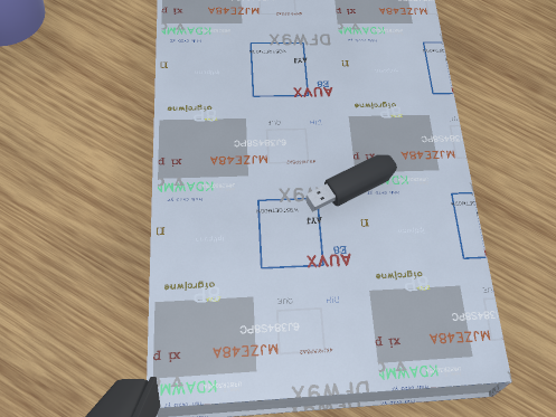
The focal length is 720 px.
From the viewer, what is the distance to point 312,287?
0.334 m

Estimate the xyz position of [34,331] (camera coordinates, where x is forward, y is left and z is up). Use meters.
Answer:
(0.353, 0.115, -0.058)

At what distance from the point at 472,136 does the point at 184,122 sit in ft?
0.543

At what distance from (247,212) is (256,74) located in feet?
0.273

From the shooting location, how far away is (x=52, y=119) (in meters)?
0.407

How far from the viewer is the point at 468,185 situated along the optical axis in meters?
0.361

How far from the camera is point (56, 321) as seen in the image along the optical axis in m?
0.356

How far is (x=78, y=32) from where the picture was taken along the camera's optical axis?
435mm

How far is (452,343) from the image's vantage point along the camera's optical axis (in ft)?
1.060

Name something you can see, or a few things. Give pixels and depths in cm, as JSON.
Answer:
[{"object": "book", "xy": [290, 268], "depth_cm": 33.8}, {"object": "plug", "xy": [352, 182], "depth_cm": 34.6}]

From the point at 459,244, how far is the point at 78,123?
21.6 centimetres

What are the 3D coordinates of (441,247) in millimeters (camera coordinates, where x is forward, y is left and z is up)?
(345, -79, -19)

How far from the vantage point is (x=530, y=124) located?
1.366ft

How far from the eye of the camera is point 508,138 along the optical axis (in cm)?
41.2
